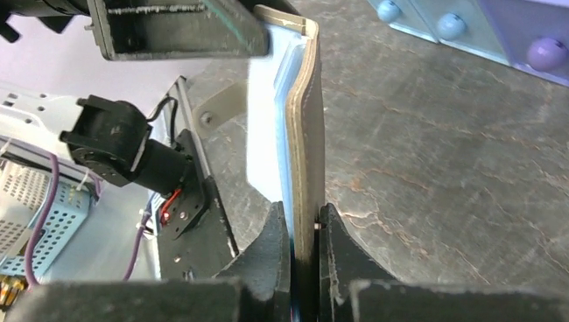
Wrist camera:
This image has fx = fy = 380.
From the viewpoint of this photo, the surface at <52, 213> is 74.9 cm away.
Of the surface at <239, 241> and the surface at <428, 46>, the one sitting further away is the surface at <239, 241>.
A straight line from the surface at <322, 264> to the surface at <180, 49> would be 15.2 cm long.
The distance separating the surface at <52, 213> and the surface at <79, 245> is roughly 7.9 cm.
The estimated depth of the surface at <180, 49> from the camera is 19.9 cm.
